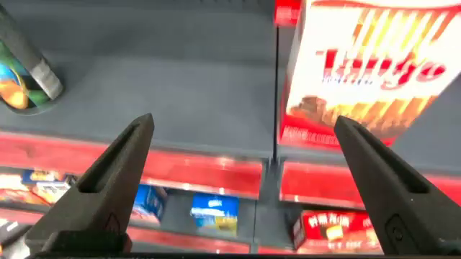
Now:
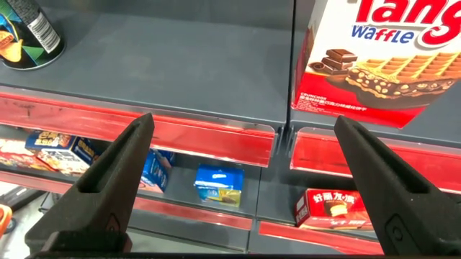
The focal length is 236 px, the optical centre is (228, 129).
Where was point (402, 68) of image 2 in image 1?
[369, 107]
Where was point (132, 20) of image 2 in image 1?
[127, 62]
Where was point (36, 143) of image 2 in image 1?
[32, 178]
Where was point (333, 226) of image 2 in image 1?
[330, 248]
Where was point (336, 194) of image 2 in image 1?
[330, 216]
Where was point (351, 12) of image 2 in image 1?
[320, 62]
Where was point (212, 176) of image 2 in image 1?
[208, 203]
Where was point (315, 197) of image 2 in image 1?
[310, 220]
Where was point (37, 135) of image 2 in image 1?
[32, 170]
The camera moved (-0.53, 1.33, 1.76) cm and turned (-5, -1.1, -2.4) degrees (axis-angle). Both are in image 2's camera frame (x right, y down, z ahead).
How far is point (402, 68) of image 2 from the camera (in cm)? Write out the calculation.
Same point in image 1: (369, 107)
Lens distortion: small
Without the rotation = (369, 107) rotated by (5, 1.1, 2.4) degrees = (378, 92)
Parallax in x = 378 - 402 = -24 px
Pixels from centre = 378 - 228 = 150 px
Depth = (focal length * move right - pixels from centre * move ahead) / parallax = (236 * (-0.53) - 150 * 1.76) / (-24) = (-125.08 - 264) / (-24) = -389.08 / (-24) = 16.2 cm
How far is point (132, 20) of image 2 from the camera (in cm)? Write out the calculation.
Same point in image 1: (127, 62)
Lens distortion: small
Without the rotation = (127, 62) rotated by (5, 1.1, 2.4) degrees = (133, 36)
Parallax in y = 36 - 20 = 16 px
Pixels from centre = 36 - 129 = -93 px
Depth = (focal length * move down - pixels from centre * move ahead) / parallax = (236 * 1.33 - (-93) * 1.76) / 16 = (313.88 - (-163.68)) / 16 = 477.56 / 16 = 29.8 cm
